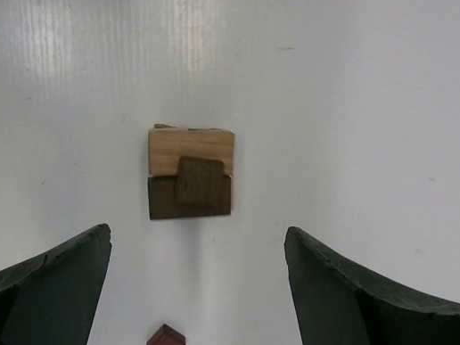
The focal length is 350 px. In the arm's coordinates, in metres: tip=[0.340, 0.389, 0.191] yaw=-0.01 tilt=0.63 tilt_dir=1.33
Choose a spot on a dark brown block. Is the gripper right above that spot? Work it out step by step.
Dark brown block: pixel (168, 342)
Where the gripper would land: (180, 180)
Gap right in the picture ≈ -0.011 m
Gap up in the picture ≈ -0.186 m
Picture right, in the arm's axes = (cos(yaw), sin(yaw)) = (cos(-0.01), sin(-0.01)) = (1.000, -0.010)
Picture up, in the arm's axes = (-sin(yaw), cos(yaw)) = (0.010, 1.000)
Move = gap right × picture right + gap up × picture up = -0.011 × (1.000, -0.010) + (-0.186) × (0.010, 1.000) = (-0.013, -0.186) m
New position = tip + move = (0.340, 0.389) + (-0.013, -0.186) = (0.327, 0.203) m
Length of the move = √((-0.013)² + (-0.186)²) = 0.186 m
Lined up (within 0.02 m)? 0.186 ≥ 0.02, so no
